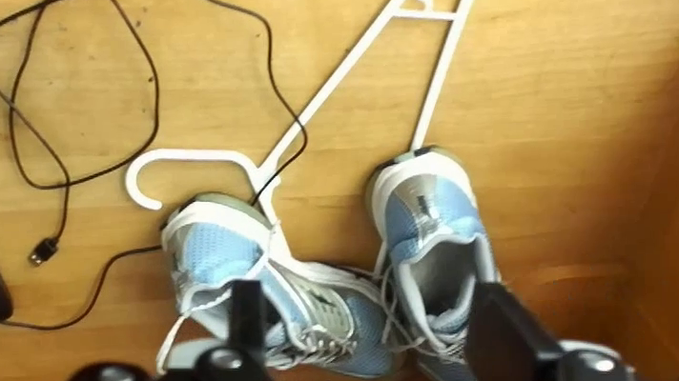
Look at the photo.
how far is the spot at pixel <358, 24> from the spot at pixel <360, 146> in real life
~105mm
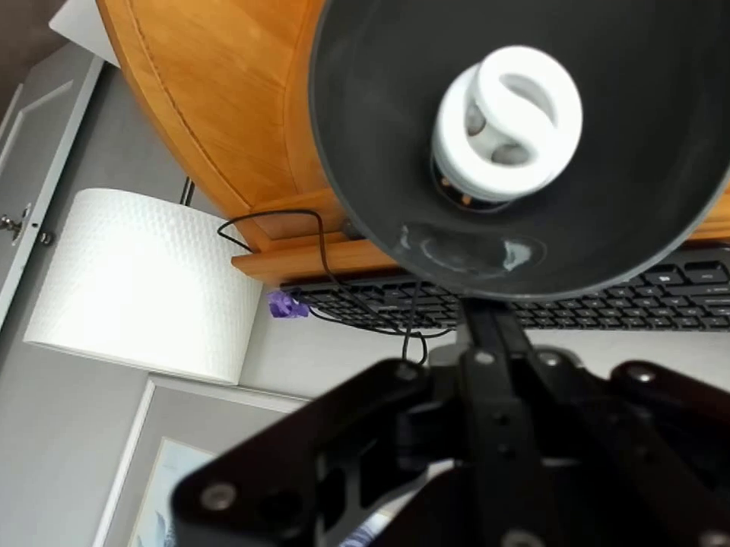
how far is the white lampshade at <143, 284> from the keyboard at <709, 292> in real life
~681mm
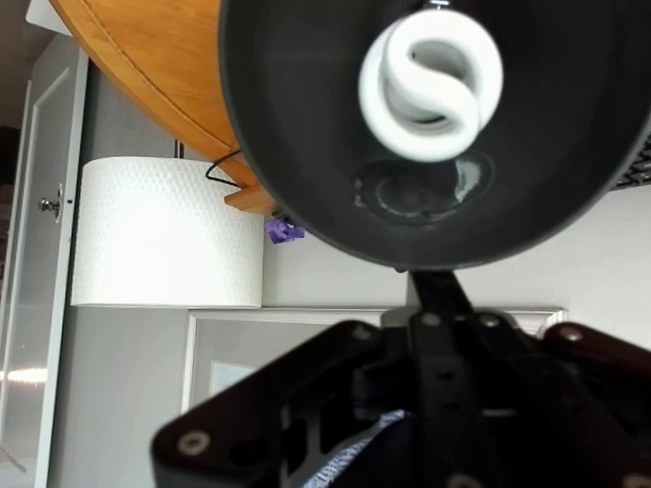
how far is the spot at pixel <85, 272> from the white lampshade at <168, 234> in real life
~146mm
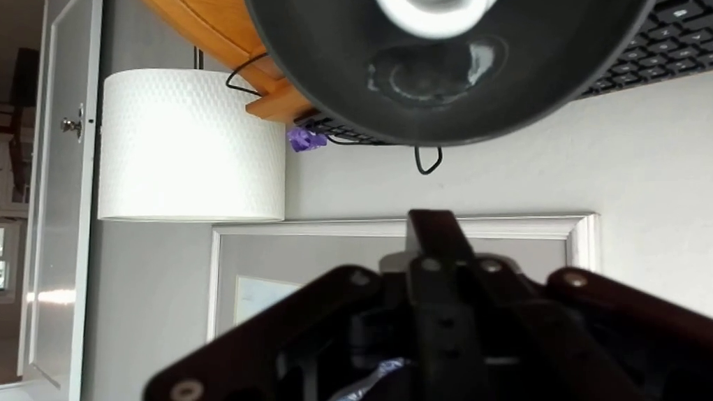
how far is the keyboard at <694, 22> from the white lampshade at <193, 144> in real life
~652mm
